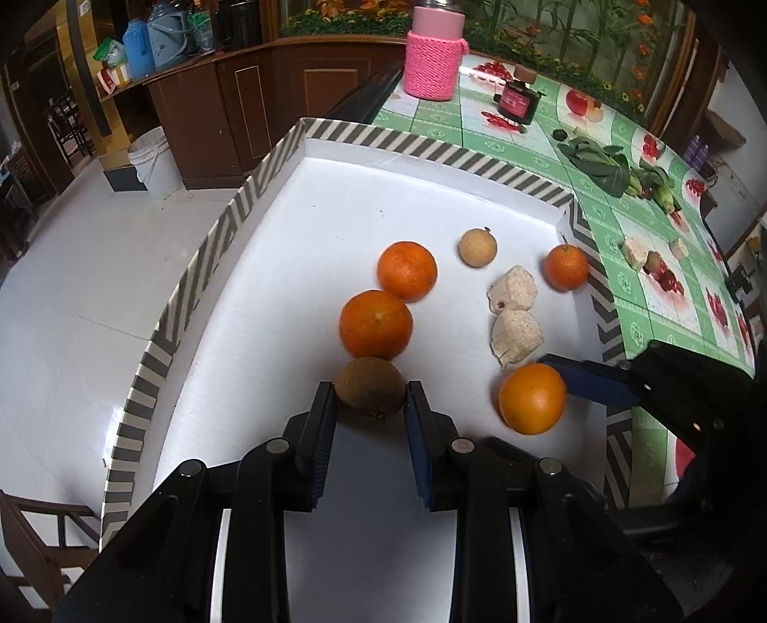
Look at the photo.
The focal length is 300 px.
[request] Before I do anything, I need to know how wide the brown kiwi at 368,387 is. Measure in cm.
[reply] 2.8 cm
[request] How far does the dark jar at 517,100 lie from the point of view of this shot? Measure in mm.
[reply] 302 mm
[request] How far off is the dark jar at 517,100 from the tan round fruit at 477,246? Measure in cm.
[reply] 33.9 cm
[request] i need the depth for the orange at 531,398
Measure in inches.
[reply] 4.4 in
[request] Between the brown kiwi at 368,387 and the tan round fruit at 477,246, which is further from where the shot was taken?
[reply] the tan round fruit
